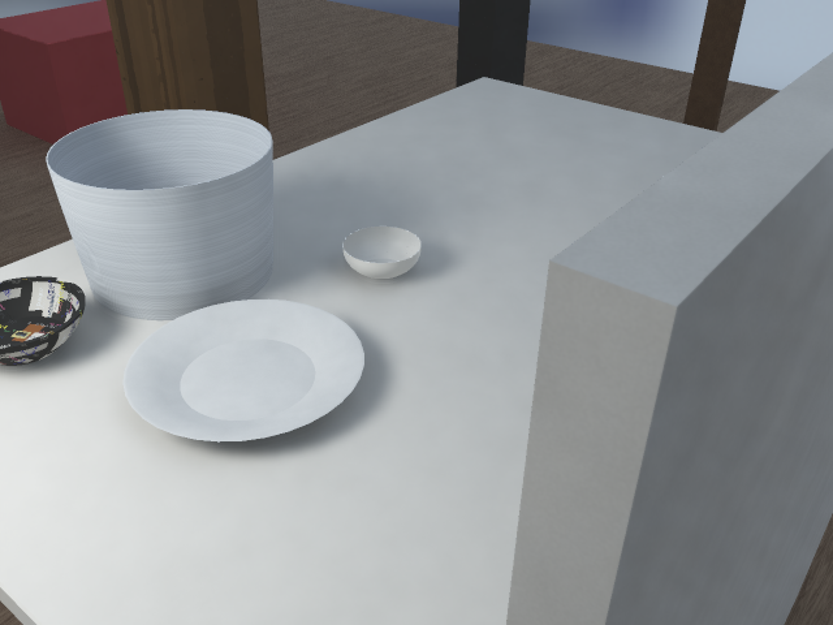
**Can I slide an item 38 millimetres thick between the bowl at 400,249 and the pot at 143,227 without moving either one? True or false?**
true

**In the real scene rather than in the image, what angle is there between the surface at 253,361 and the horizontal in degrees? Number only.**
0

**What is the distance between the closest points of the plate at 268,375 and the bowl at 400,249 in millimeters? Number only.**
86

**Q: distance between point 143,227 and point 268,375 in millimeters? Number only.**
185

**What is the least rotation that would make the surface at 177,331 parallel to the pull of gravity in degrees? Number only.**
66

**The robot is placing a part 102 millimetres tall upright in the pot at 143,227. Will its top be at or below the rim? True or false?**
true

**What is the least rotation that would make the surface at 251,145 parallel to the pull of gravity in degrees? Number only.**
4

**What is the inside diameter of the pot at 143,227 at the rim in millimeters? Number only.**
222

